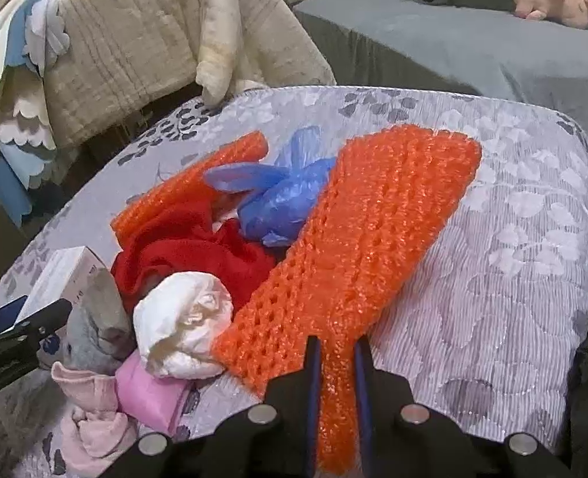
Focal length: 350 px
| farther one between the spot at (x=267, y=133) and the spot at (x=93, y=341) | The spot at (x=267, y=133) |
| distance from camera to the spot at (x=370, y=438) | 69 millimeters |
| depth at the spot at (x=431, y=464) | 55 millimeters |
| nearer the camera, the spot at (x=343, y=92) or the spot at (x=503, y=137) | The spot at (x=503, y=137) |
